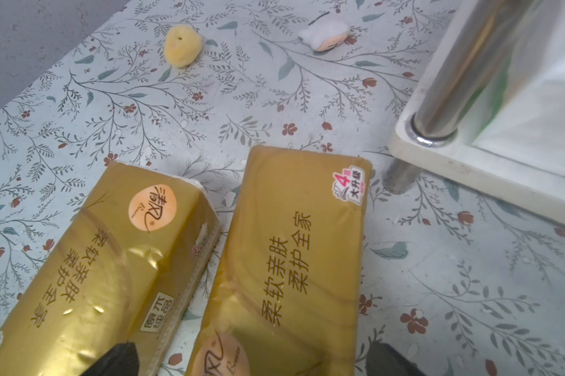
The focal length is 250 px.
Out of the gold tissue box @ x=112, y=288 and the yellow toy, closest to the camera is the gold tissue box.
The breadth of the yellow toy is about 5.3 centimeters.
